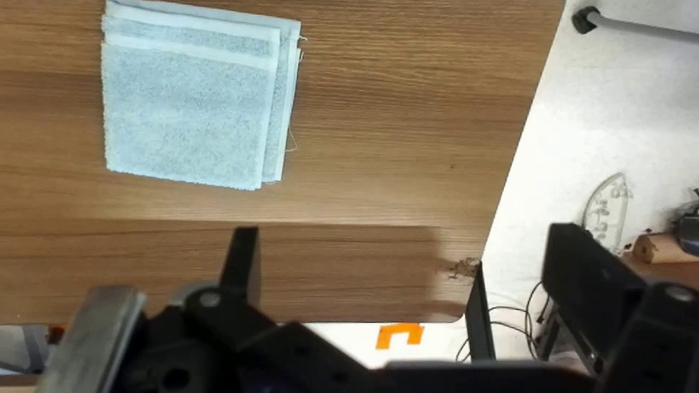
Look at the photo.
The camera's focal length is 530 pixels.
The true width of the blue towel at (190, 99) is 17.5 cm.
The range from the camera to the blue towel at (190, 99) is 49.5 cm.
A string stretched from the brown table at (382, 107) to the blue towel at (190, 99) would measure 18.7 cm.
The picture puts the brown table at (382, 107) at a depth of 53.1 cm.
